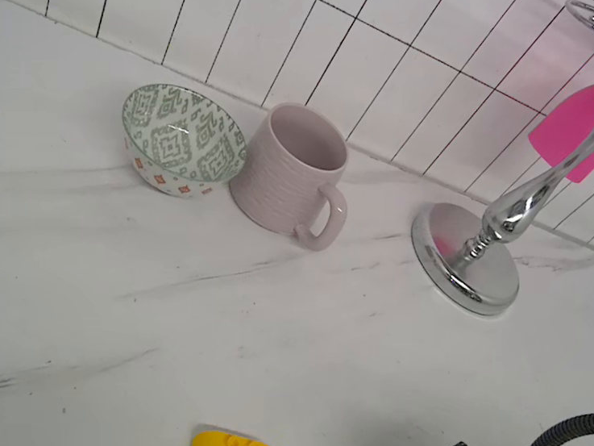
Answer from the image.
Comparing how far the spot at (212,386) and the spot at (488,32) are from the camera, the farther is the spot at (488,32).
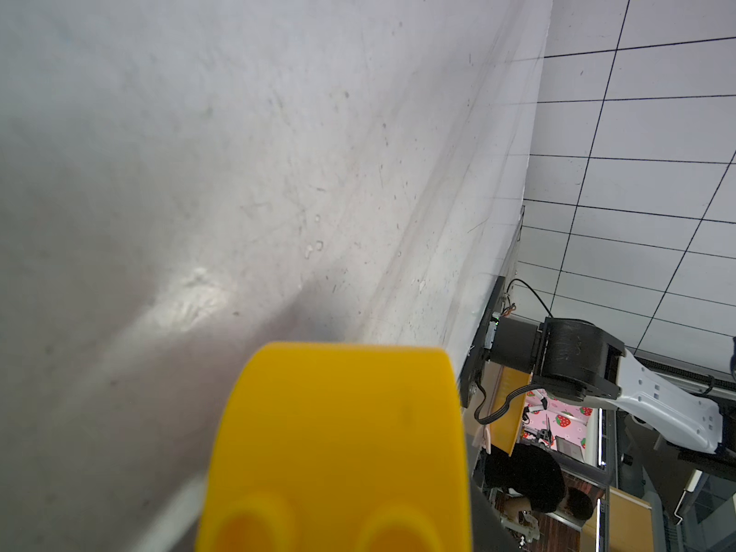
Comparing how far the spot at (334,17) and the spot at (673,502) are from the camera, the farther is the spot at (673,502).
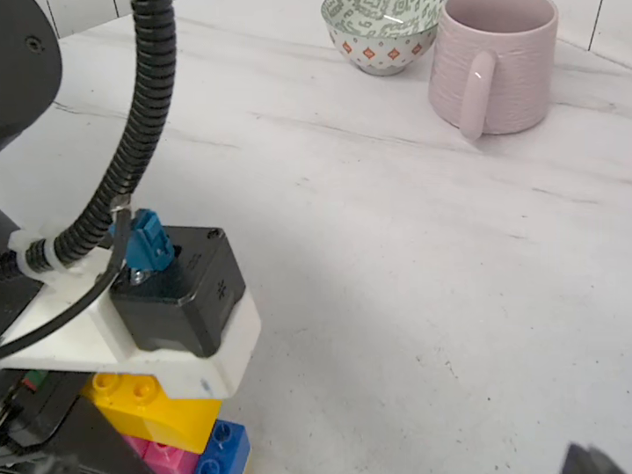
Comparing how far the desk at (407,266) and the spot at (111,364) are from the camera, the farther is the desk at (407,266).
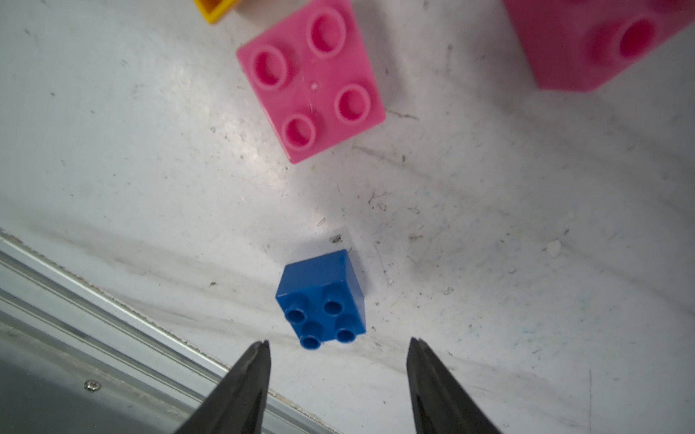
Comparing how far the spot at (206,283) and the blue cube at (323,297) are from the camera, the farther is the spot at (206,283).
